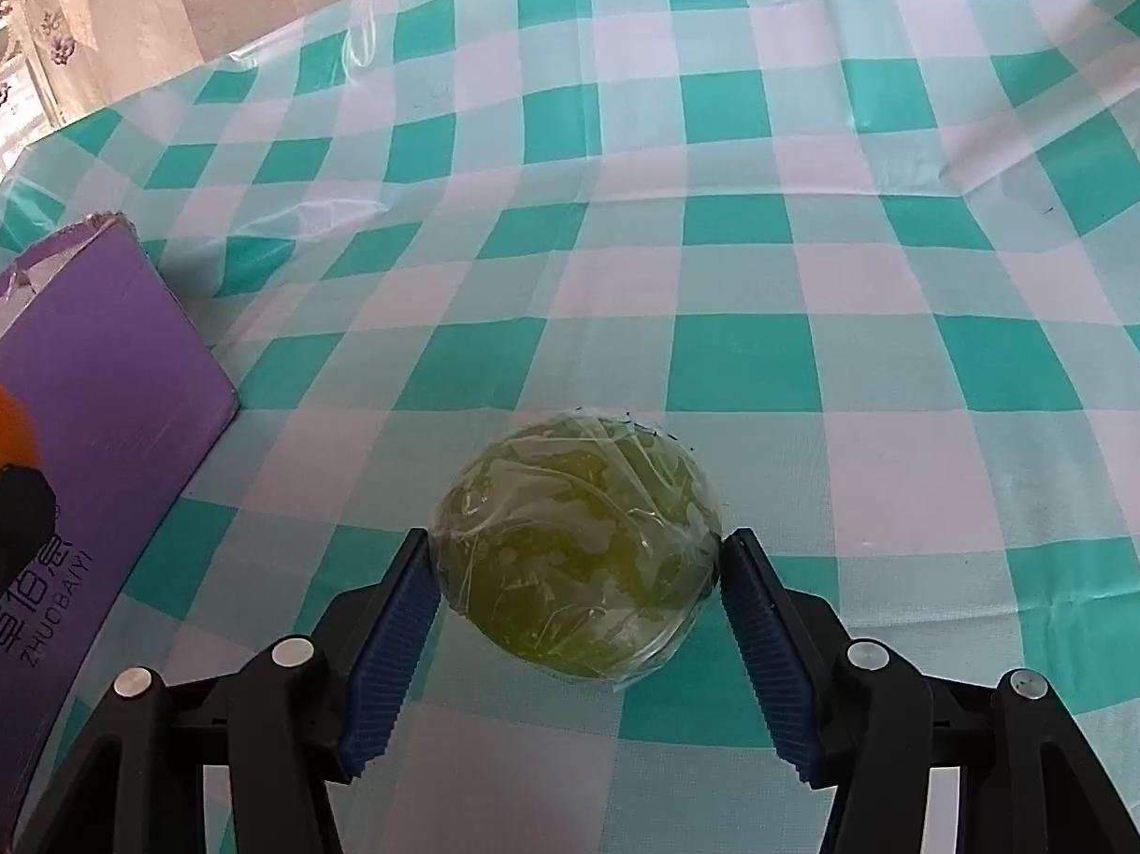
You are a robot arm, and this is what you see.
Depth-wise, of the teal checked cloth at (953, 244) and the green fruit at (574, 544), the nearer is the green fruit.
The green fruit at (574, 544) is roughly 0.051 metres across.
